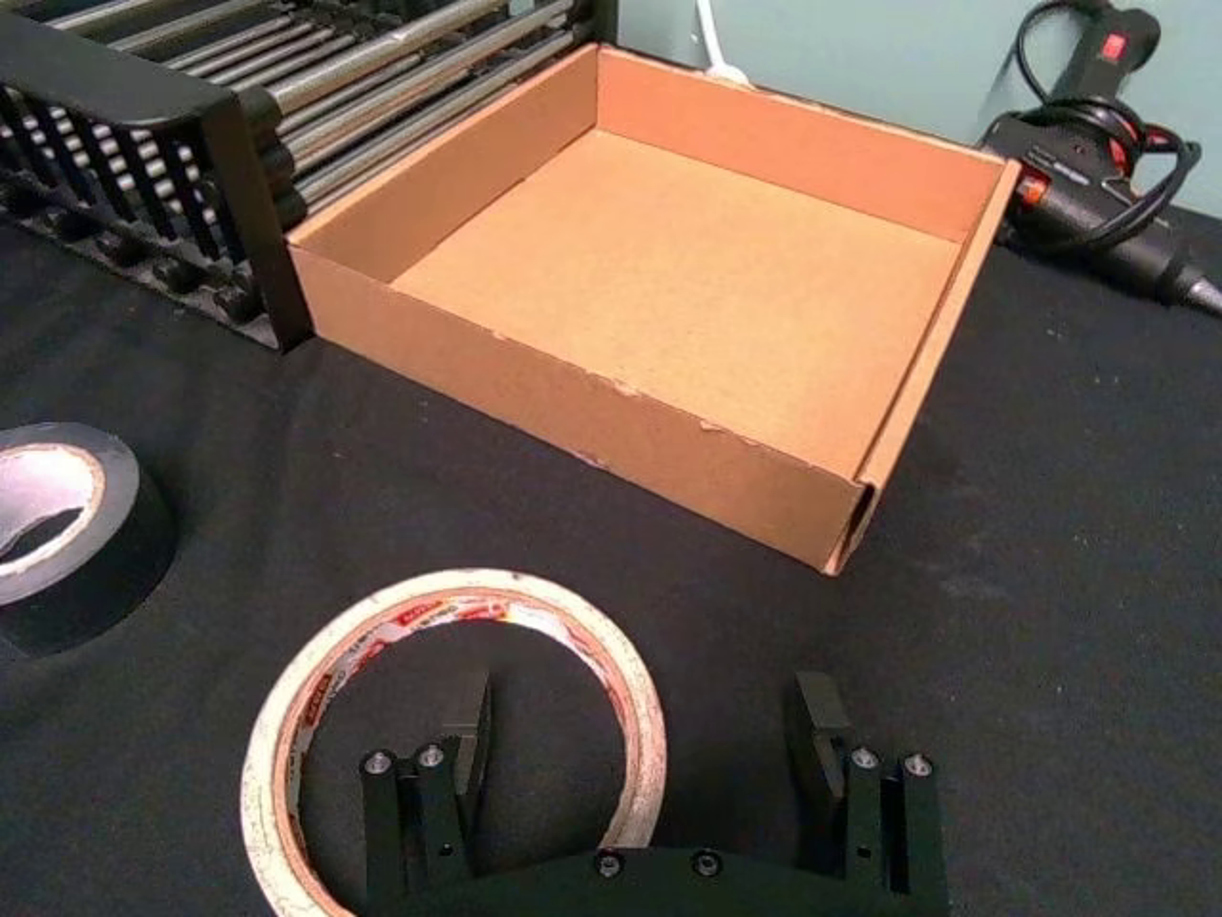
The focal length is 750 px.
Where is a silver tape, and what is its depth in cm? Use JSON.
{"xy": [105, 554], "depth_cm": 18.2}
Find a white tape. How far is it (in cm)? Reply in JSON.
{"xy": [461, 602], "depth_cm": 19.7}
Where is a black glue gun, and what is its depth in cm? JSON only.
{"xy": [1098, 172], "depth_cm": 29.7}
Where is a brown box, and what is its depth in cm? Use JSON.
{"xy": [575, 409], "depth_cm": 22.0}
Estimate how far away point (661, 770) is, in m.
0.168
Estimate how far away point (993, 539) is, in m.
0.222
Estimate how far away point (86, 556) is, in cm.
17.9
